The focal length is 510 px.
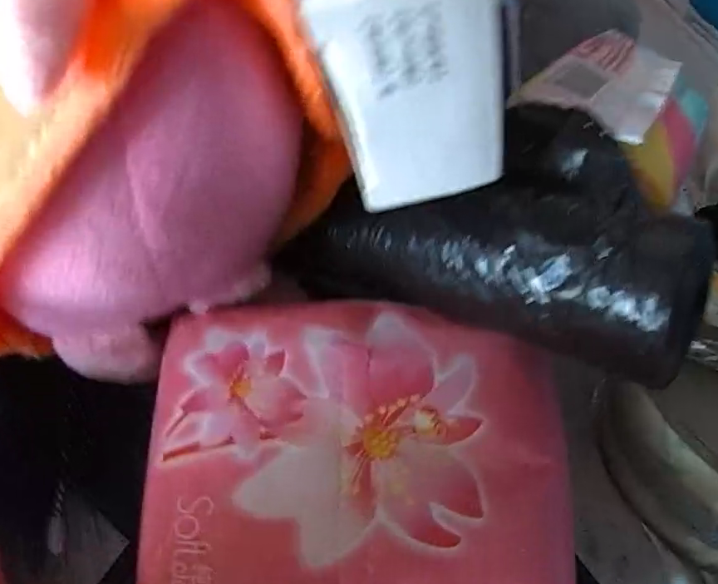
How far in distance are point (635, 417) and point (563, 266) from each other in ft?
0.235

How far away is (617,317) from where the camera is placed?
0.076 meters

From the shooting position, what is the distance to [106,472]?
13.3cm

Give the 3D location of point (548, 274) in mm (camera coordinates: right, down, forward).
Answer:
(31, -4, 81)

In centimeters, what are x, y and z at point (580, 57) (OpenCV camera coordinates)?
(5.6, -6.5, 11.6)

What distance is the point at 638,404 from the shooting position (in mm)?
124

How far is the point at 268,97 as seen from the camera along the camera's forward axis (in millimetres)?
67

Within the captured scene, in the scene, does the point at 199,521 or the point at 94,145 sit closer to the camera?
the point at 94,145

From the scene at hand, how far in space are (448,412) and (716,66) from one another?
410 mm

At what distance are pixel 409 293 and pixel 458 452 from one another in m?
0.032

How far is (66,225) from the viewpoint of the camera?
63mm

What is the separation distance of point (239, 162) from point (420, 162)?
2.6 cm

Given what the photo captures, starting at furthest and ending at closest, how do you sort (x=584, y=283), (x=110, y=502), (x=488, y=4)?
(x=110, y=502) > (x=584, y=283) > (x=488, y=4)

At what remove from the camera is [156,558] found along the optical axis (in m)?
0.078

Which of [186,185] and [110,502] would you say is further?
[110,502]

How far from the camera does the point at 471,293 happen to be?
90 mm

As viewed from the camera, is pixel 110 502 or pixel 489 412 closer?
pixel 489 412

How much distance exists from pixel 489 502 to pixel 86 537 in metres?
0.122

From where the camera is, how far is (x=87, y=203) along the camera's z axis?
0.062m

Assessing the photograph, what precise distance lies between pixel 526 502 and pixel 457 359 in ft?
0.099

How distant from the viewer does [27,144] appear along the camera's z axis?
52mm

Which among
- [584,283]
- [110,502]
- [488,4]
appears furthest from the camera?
[110,502]

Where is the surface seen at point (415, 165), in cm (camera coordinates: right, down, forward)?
(0.8, -1.9, 7.4)
